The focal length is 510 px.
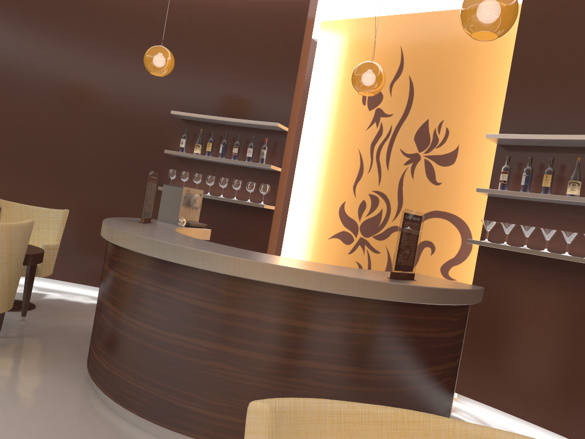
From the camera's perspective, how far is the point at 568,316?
12.4 ft

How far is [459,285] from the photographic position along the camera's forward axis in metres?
3.24

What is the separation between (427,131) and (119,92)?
3607 millimetres

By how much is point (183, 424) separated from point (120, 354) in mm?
602

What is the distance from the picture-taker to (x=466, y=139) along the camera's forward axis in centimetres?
521

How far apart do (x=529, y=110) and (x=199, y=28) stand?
3.76 meters

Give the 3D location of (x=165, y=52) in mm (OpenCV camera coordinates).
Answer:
(-1235, -1623, 4922)

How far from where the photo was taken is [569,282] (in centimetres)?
379

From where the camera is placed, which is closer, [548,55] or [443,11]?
[548,55]

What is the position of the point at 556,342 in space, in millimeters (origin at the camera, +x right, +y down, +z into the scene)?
(1986, 928, 3817)

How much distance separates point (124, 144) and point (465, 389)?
4523 millimetres

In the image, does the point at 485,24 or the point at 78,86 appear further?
the point at 78,86

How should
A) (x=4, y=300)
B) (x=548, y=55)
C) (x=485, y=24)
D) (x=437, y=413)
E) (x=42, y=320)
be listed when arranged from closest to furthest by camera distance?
(x=485, y=24), (x=437, y=413), (x=4, y=300), (x=548, y=55), (x=42, y=320)

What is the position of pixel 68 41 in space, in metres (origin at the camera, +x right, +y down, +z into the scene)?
(-2.66, -2.12, 6.03)

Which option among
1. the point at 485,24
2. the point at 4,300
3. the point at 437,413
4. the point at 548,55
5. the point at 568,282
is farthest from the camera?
the point at 548,55

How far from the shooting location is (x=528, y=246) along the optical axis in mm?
4038

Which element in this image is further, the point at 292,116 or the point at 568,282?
the point at 292,116

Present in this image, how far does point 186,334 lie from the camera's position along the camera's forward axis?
278cm

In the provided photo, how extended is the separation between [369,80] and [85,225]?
3.81m

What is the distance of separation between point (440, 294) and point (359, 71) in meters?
2.20

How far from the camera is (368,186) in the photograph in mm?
5789

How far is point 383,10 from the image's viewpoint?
591 centimetres

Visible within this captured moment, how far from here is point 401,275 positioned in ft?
9.80
